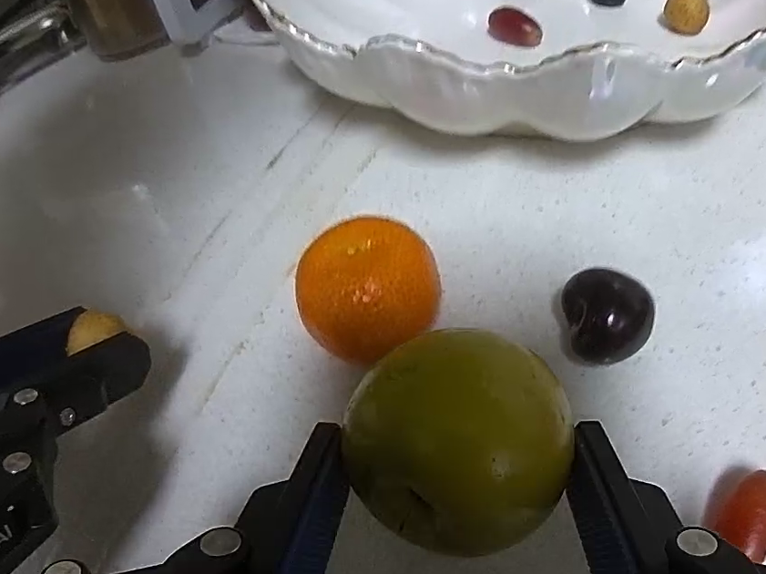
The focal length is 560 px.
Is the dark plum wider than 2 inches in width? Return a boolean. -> false
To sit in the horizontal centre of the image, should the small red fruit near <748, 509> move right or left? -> left
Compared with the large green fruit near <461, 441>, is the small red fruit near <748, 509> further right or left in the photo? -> right
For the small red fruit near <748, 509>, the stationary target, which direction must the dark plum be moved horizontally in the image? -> right
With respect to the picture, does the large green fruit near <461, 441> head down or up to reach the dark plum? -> up
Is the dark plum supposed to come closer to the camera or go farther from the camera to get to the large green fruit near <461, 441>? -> closer
